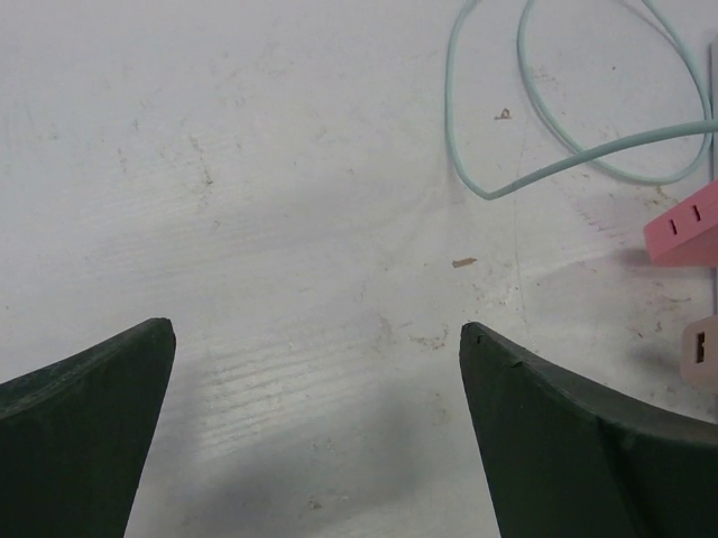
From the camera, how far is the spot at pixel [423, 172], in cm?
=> 24.5
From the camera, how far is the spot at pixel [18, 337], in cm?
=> 18.2
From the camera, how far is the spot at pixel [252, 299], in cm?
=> 20.6
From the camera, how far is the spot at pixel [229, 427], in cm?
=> 18.7
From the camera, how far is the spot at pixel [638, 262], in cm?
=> 25.2
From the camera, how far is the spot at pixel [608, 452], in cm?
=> 7.0
